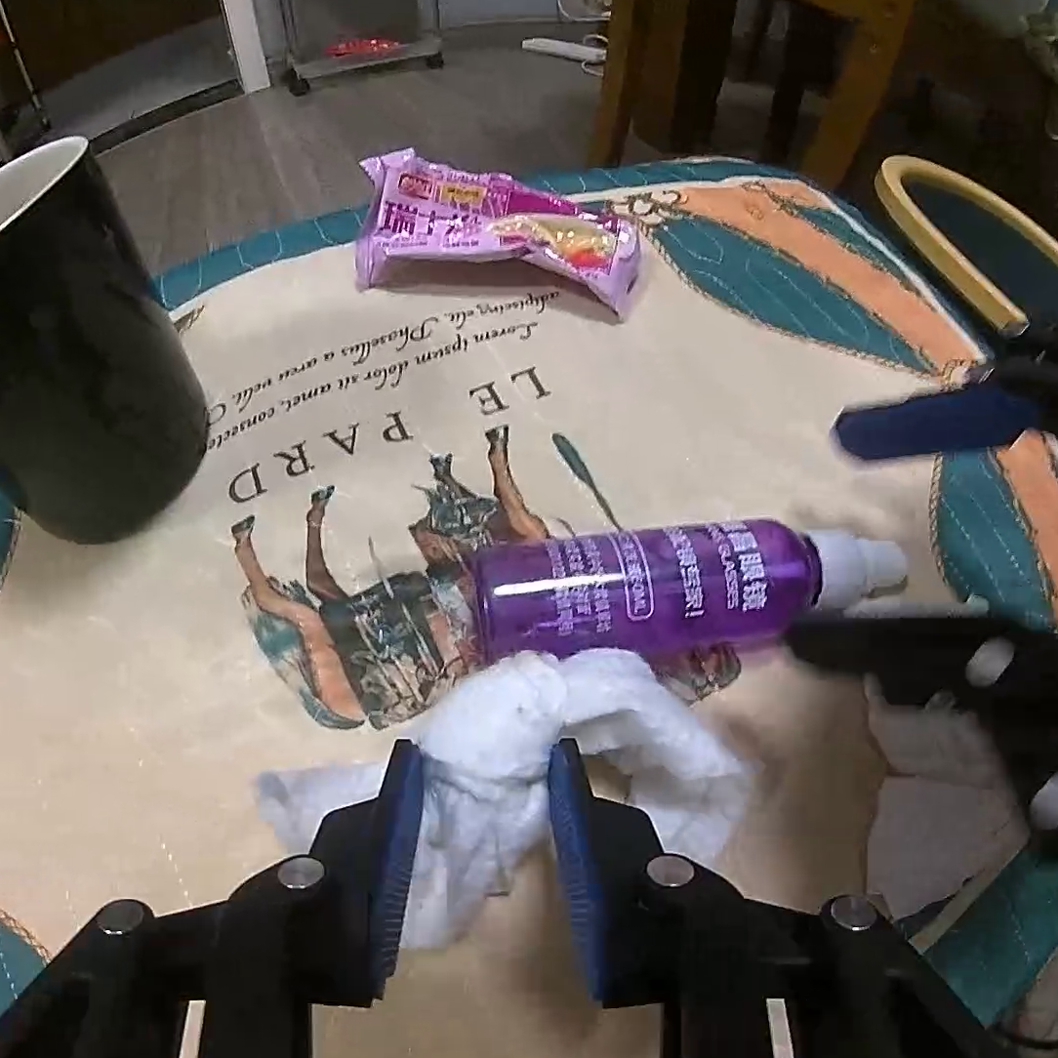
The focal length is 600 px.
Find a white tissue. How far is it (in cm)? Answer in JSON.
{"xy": [485, 742], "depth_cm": 11.7}
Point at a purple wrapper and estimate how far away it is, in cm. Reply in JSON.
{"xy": [431, 208], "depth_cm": 20.4}
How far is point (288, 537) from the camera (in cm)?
17.3
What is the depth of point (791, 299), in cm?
21.9
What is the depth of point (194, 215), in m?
0.67
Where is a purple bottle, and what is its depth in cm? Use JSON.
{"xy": [653, 591], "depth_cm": 13.4}
